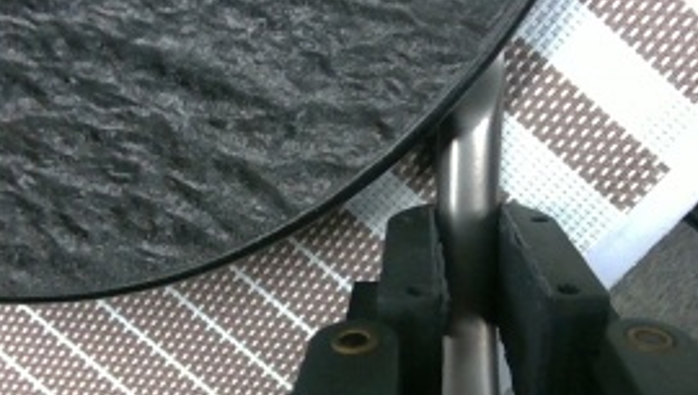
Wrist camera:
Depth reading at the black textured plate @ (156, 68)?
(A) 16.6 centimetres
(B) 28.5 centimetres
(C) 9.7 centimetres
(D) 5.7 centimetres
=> C
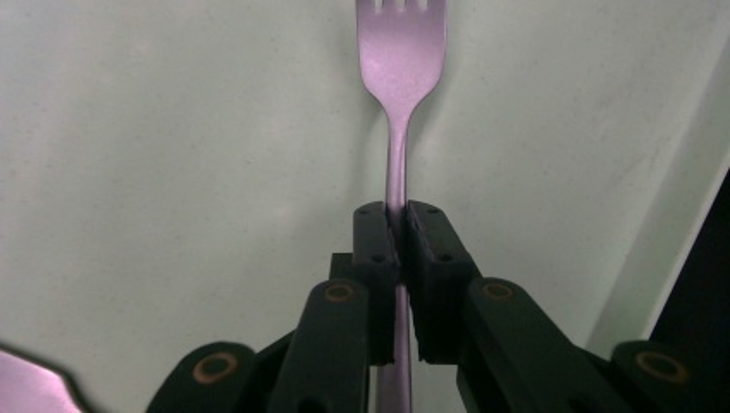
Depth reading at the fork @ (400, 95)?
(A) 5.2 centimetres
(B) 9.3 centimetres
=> B
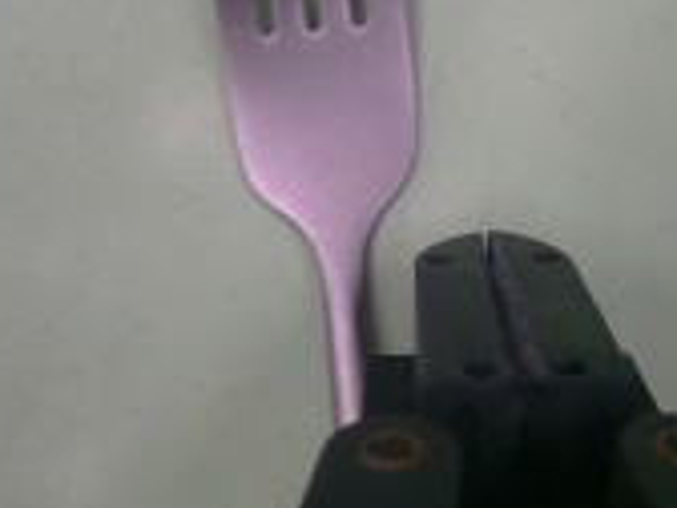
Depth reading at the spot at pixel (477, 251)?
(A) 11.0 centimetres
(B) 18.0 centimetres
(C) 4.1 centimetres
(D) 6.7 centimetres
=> A
